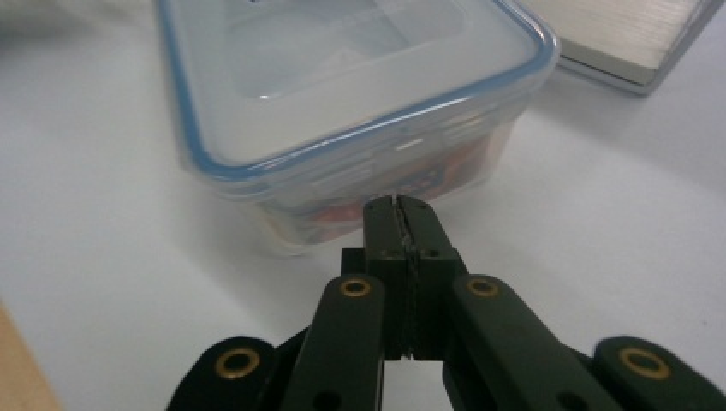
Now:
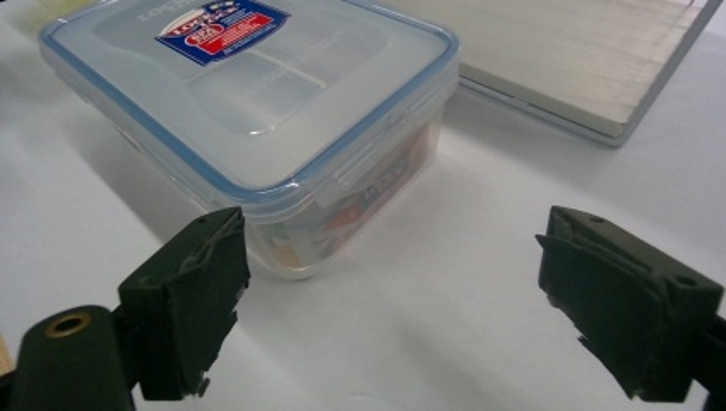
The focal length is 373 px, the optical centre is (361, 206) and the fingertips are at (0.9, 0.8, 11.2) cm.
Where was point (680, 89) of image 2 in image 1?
[717, 30]
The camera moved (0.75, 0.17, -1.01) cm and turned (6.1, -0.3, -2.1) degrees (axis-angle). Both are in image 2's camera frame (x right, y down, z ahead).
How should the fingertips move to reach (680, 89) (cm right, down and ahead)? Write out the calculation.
In image 1: (717, 30)
Lens distortion: small, but the parallax is too slight for a reliable depth
Estimated depth ≈ 22.8 cm
Right of the camera ≈ 19.7 cm
Down from the camera ≈ -7.2 cm
Offset = (right, down, depth) − fingertips = (19.7, -7.2, 22.8) − (0.9, 0.8, 11.2) = (18.8, -8.0, 11.6) cm
Would closing now pinch that exact spot? no
